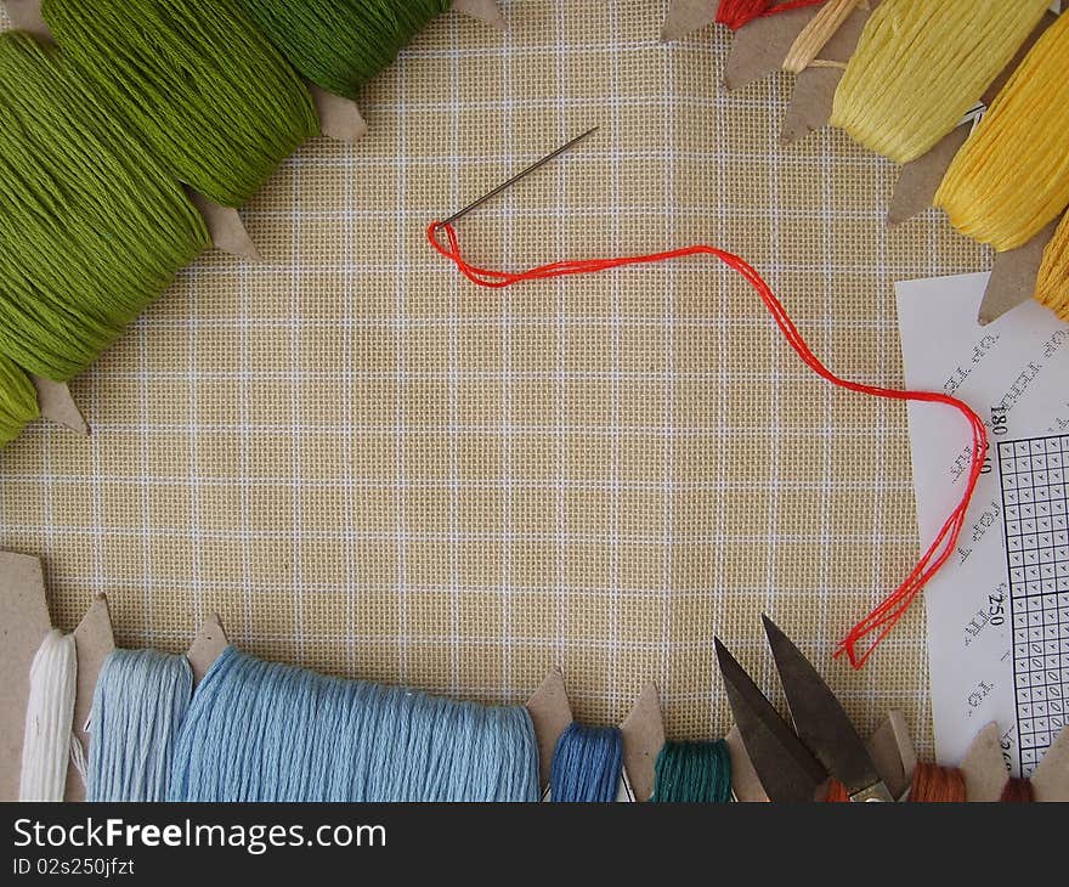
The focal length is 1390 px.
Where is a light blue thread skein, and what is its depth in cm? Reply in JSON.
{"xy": [343, 741], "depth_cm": 25.9}
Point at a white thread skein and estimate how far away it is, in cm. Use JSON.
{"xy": [49, 719], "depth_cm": 26.5}
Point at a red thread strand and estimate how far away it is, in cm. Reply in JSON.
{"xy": [810, 359], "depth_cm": 26.4}
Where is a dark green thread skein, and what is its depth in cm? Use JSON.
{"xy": [693, 773], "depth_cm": 25.9}
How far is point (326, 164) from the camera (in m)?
0.268
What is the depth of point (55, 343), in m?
0.257
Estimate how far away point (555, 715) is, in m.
0.266
